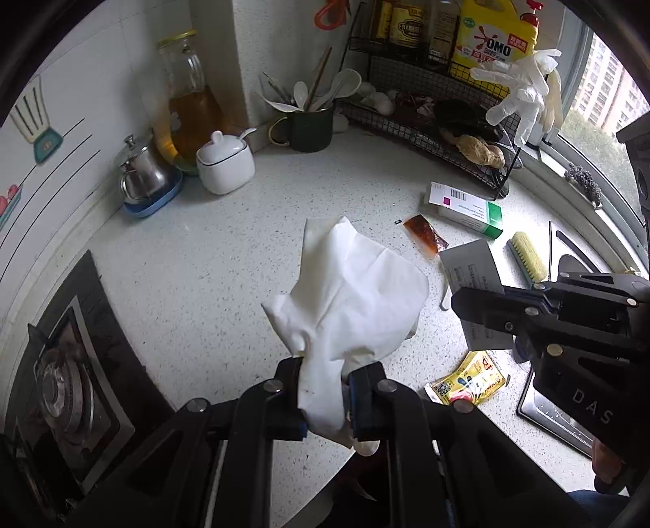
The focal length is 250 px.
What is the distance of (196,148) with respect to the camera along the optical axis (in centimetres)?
34.9

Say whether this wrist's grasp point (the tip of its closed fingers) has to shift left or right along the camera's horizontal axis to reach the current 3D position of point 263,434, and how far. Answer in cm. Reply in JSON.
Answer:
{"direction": "left", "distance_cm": 1.8}

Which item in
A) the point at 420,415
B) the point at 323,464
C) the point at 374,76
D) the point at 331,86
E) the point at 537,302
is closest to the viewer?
the point at 420,415

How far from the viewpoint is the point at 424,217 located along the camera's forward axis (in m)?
0.33

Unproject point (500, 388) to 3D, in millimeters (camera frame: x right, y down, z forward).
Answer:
(201, 135, 213)

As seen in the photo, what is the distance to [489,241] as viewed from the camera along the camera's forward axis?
32.1 centimetres

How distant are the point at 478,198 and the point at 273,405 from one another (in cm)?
40.3

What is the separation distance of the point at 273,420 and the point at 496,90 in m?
0.50

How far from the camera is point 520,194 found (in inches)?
15.53

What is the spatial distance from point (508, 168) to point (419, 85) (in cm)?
25.6

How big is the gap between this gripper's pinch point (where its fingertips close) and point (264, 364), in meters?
0.13

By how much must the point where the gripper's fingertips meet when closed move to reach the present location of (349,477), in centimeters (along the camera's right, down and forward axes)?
(2.1, 16.2, 4.7)

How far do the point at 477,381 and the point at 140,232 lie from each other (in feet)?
1.69

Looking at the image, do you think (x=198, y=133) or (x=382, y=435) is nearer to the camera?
(x=382, y=435)

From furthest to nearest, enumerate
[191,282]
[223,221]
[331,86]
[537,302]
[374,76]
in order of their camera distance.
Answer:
[374,76] > [331,86] > [223,221] > [191,282] > [537,302]

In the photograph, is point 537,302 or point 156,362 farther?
point 156,362

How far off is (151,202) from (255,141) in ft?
0.71

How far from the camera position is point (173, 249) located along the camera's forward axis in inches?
11.90

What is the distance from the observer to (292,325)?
92 millimetres

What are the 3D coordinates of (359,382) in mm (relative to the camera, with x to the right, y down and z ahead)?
(11, 39, 81)

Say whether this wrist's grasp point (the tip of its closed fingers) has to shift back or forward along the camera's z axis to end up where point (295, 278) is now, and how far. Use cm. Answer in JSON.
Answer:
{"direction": "forward", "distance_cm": 15.4}

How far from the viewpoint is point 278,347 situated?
9.55 inches

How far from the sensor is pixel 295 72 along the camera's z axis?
0.34 metres

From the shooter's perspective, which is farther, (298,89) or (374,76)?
(374,76)

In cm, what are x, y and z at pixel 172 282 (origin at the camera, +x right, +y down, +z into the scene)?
(-20.1, 1.3, 27.6)

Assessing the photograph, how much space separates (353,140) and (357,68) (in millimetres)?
205

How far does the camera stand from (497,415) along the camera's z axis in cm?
19.7
